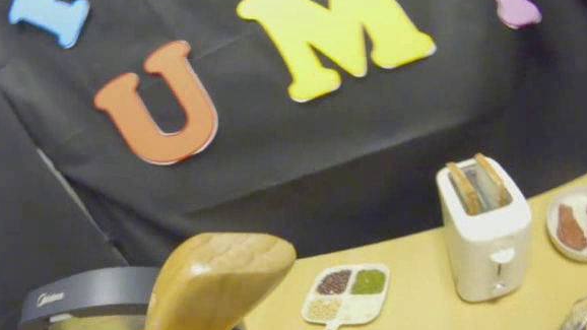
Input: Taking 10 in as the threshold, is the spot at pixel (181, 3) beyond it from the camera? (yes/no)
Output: yes
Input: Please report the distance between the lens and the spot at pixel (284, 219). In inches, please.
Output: Depth: 32.3 in.
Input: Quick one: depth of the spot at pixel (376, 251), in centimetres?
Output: Maybe 70.9 cm.
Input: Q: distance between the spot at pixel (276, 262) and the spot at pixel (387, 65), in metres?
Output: Around 0.698 m, point to point.
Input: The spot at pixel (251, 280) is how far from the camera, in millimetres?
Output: The depth is 80 mm.
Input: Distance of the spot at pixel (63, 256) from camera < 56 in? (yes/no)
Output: yes
